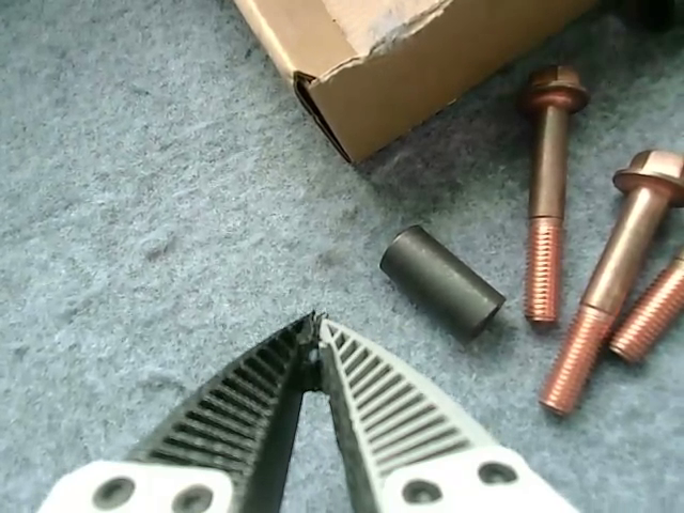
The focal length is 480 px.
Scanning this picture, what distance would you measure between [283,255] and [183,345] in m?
0.048

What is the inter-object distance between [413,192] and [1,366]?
0.174 metres

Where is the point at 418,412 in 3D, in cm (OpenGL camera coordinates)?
(1.4, -2.9, -9.1)

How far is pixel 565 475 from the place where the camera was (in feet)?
0.420

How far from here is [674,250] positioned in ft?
0.436

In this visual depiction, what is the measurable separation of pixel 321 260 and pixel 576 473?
9.5cm

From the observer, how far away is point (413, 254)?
139mm

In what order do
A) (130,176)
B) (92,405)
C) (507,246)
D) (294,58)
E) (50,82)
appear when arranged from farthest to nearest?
(50,82), (130,176), (92,405), (507,246), (294,58)

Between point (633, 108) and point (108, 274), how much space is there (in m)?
0.189

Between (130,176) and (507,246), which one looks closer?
(507,246)

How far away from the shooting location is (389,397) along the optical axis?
0.096 m

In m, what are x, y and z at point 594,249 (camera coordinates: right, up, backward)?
(0.073, 0.002, -0.139)

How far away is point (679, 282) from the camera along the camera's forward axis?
124 millimetres

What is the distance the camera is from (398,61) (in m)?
0.127

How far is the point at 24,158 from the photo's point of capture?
0.215 m

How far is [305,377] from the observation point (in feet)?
0.391

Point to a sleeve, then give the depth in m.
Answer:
(445, 280), 0.135 m

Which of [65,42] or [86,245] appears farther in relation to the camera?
[65,42]
